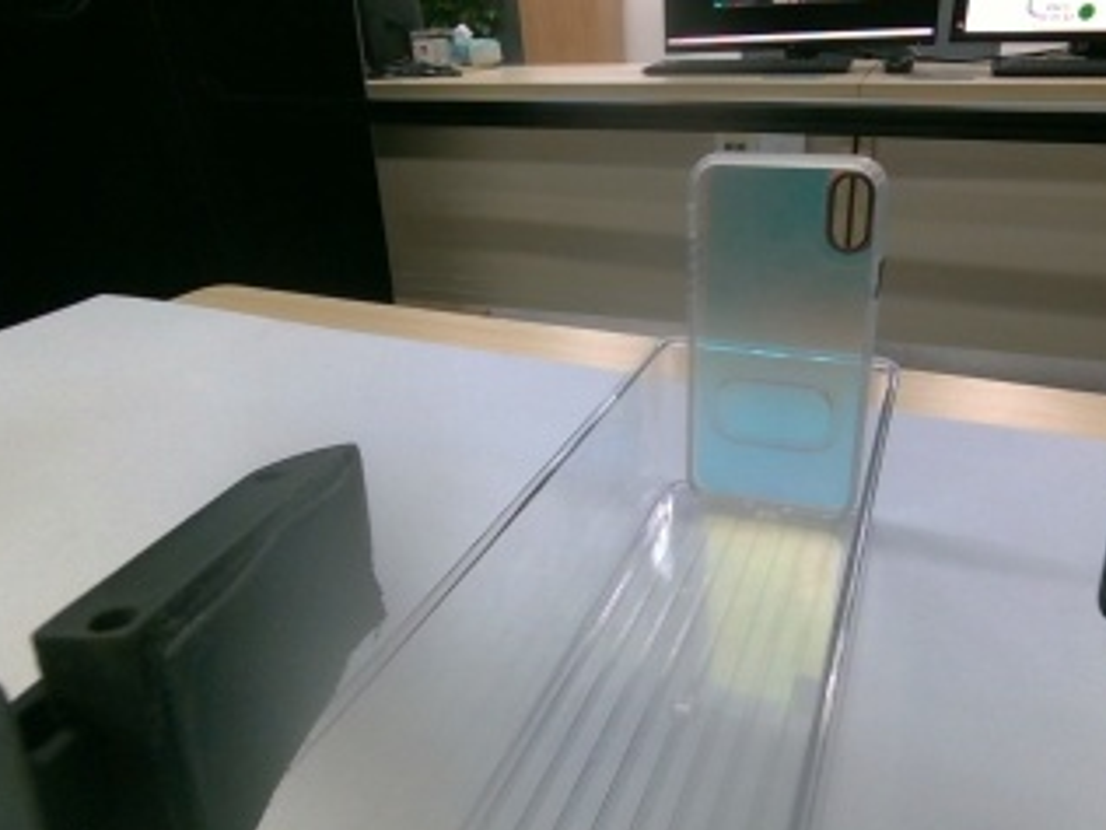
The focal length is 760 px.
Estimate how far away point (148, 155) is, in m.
1.069
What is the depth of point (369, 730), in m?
0.168
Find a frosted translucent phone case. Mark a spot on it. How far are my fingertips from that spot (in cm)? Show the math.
Where the fingertips would meet: pixel (727, 463), depth ≈ 11.2 cm
Frosted translucent phone case: pixel (785, 208), depth ≈ 28.1 cm
Forward = object depth - fingertip depth = 28.1 - 11.2 = 16.9 cm
Right of the fingertips ≈ 3.5 cm
Down from the fingertips ≈ -8.4 cm
Straight-line distance = √(forward² + right² + down²) = √(16.9² + 3.5² + (-8.4)²) = 19.2 cm
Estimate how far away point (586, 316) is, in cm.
171.9
